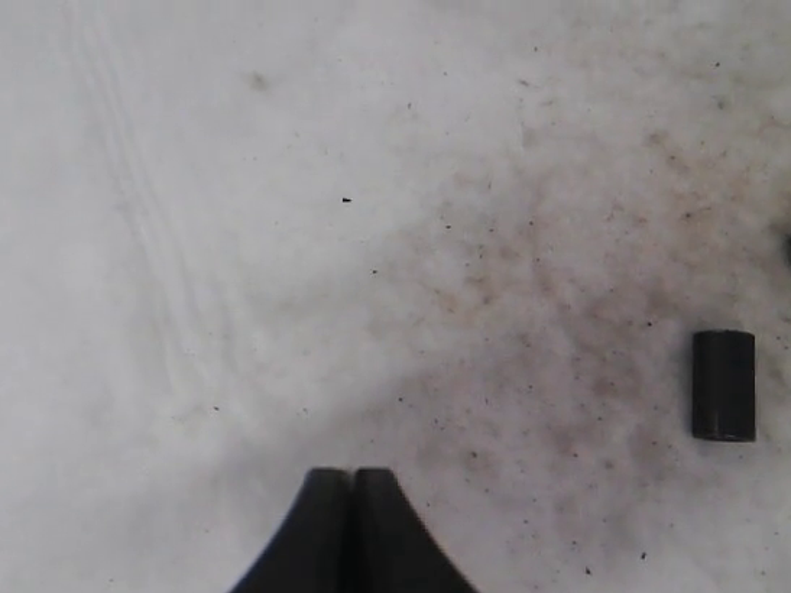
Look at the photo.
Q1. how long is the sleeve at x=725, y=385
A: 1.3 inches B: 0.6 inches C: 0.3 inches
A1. A

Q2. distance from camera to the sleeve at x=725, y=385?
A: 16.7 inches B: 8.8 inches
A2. B

